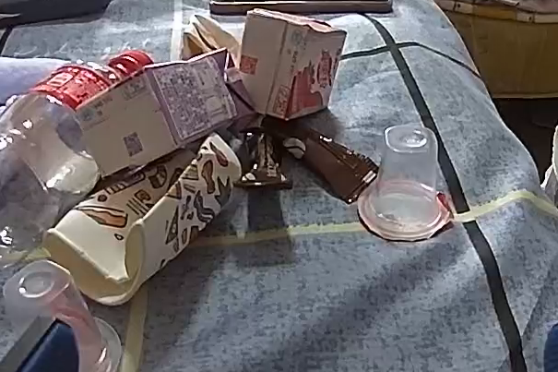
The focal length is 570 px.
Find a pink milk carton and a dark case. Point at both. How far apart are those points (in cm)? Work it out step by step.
Pink milk carton: pixel (290, 73), depth: about 28.5 cm
Dark case: pixel (36, 4), depth: about 44.8 cm
Difference in the image plane: about 24.9 cm
Depth difference = 44.8 - 28.5 = 16.3 cm
Distance = sqrt(difference in the image plane^2 + depth difference^2) = sqrt(24.9^2 + 16.3^2) = 29.8 cm
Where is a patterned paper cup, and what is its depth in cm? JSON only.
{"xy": [151, 225], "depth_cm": 19.6}
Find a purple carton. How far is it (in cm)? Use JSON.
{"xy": [156, 114], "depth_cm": 23.0}
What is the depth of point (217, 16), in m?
0.467
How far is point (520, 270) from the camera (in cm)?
23.7
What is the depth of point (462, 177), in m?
0.294
